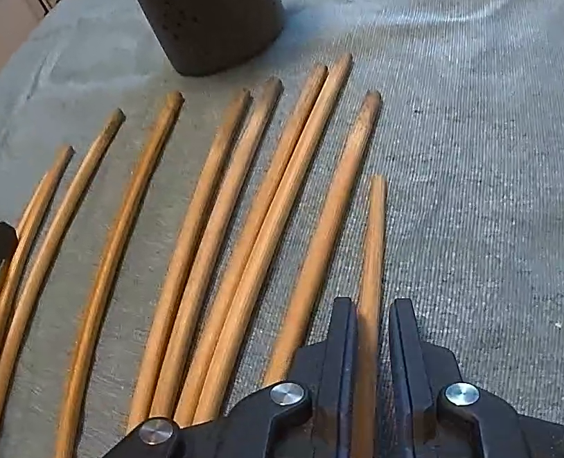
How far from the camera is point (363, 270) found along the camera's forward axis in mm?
138

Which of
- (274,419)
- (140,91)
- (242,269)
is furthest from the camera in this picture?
(140,91)

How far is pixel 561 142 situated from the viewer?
0.451 feet

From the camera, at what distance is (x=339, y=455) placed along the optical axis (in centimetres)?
6.9

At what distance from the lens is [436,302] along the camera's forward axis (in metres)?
0.127

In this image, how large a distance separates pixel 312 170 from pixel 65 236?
0.131 metres

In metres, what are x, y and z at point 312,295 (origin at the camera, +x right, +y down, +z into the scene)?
(0.010, 0.022, 0.140)

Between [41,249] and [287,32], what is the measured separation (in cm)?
17.8

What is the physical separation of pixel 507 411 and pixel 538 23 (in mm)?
197

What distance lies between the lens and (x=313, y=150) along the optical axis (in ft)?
0.558

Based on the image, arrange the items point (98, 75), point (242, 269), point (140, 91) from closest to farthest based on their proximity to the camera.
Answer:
point (242, 269) → point (140, 91) → point (98, 75)

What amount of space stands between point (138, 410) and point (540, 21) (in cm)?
25.5

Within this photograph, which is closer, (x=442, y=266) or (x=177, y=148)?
(x=442, y=266)

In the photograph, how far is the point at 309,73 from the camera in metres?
0.199

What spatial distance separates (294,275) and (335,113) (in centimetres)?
7.6

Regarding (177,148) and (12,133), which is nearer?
(177,148)

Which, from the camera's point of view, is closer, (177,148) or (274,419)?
(274,419)

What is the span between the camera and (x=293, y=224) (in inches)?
6.27

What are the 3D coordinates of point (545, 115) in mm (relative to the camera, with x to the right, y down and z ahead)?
(106, -46, 145)

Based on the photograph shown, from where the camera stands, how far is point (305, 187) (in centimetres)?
16.5

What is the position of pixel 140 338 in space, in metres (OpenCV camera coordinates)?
(-0.056, 0.042, 0.156)

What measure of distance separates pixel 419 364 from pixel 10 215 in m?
0.248

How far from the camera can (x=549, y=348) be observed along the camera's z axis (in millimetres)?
107
